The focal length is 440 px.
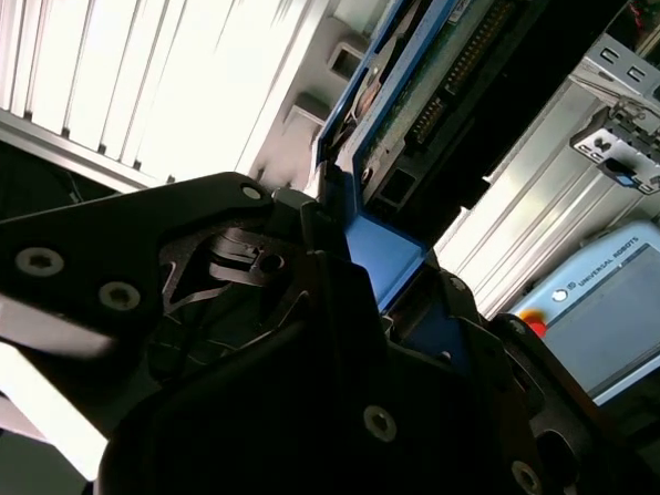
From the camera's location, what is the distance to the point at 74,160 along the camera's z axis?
48.9 centimetres

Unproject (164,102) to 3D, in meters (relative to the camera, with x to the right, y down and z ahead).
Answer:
(-0.172, -0.151, 0.452)

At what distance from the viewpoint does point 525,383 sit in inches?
4.38

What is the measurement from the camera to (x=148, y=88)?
1.460 ft

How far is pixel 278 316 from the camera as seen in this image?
100 millimetres

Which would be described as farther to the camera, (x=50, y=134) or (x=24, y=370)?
(x=50, y=134)

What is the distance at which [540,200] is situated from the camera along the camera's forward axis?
19.79 inches

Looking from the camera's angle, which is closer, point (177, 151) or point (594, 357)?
point (177, 151)

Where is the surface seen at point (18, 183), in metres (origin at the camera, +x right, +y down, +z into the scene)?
(-1.013, -0.209, 1.409)

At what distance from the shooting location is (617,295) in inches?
20.84

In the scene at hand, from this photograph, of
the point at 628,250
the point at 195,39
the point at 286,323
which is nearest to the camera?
the point at 286,323

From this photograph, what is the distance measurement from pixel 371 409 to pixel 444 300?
0.187 feet

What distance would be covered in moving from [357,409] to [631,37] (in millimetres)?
311

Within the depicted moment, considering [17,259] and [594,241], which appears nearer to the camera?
[17,259]

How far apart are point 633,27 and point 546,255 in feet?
1.058

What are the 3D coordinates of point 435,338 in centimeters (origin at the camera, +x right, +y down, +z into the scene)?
(2.7, 2.3, 11.2)

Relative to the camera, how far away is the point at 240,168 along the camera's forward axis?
19.27 inches

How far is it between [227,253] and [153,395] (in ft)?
0.160

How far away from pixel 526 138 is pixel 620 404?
196.0cm

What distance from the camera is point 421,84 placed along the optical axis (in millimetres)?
133

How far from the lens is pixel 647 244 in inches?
19.23

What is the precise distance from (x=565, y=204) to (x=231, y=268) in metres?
0.498

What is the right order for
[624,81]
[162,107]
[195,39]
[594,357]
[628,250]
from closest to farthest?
[624,81]
[195,39]
[162,107]
[628,250]
[594,357]
